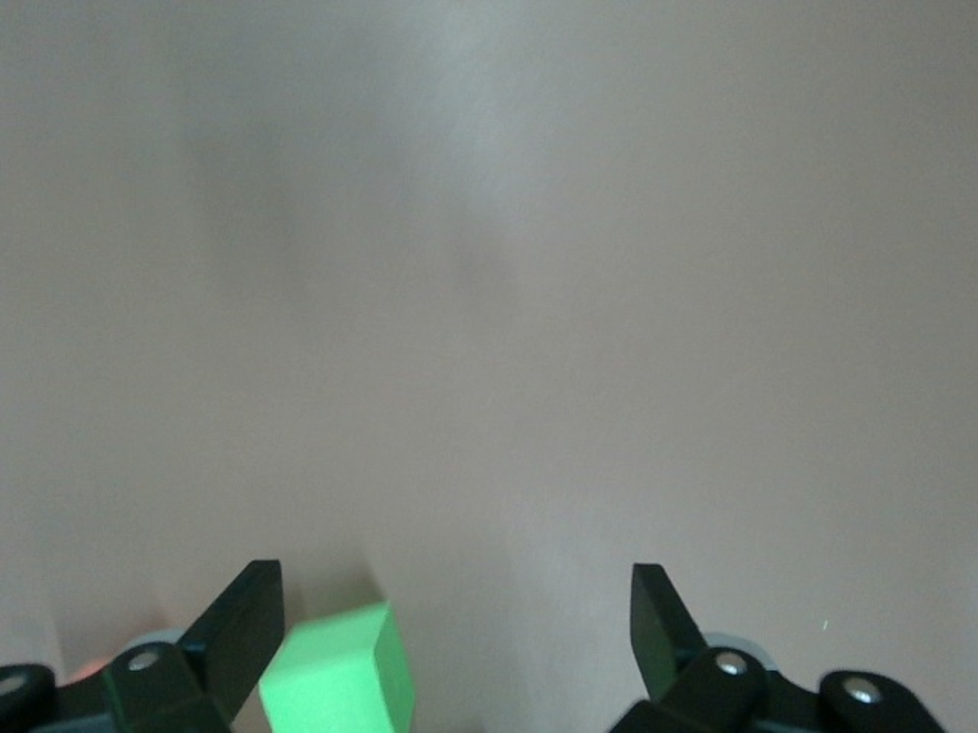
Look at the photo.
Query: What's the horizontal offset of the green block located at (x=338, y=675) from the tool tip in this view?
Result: 2.7 in left
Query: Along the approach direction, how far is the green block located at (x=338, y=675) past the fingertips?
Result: 5.1 in
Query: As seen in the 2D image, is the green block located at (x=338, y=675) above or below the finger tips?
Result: below
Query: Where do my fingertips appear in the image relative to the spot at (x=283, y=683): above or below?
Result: above
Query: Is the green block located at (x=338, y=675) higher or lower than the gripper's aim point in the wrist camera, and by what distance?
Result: 4.1 in down
